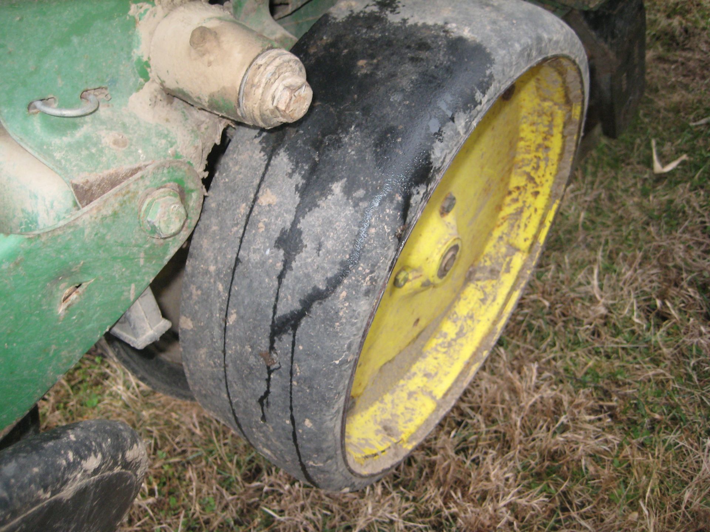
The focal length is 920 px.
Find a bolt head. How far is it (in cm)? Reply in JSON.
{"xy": [163, 213], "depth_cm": 55.0}
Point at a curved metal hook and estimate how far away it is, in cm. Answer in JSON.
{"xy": [70, 112], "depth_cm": 51.1}
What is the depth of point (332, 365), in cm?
57.4
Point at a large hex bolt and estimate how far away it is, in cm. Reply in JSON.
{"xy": [275, 89], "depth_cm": 51.9}
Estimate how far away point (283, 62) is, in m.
0.519
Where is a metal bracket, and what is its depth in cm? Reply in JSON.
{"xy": [141, 322], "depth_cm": 61.1}
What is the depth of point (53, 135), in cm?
51.3
